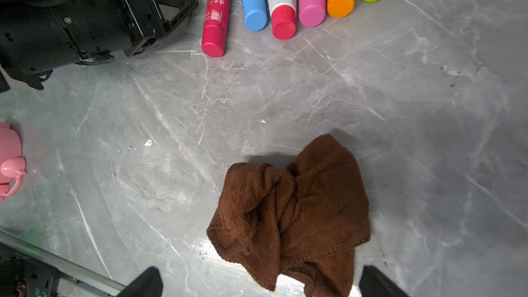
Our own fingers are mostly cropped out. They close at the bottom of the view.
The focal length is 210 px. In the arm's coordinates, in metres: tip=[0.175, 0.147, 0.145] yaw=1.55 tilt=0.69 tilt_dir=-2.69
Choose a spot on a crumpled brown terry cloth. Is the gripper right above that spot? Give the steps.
Crumpled brown terry cloth: pixel (296, 216)
Spot straight below the gripper: (296, 231)
Error right in the picture ~ 0.001 m
Error up in the picture ~ 0.015 m
Picture right, in the arm's axes = (cos(yaw), sin(yaw)) = (cos(1.55), sin(1.55)) = (0.021, 1.000)
Picture up, in the arm's axes = (-sin(yaw), cos(yaw)) = (-1.000, 0.021)
Move = error right * picture right + error up * picture up = 0.001 * (0.021, 1.000) + 0.015 * (-1.000, 0.021) = (-0.015, 0.001) m
Goal = tip + move = (0.175, 0.147) + (-0.015, 0.001) = (0.160, 0.148) m
Distance to move = sqrt((-0.015)**2 + 0.001**2) = 0.015 m
Lined up (within 0.02 m)? 0.015 < 0.02, so yes
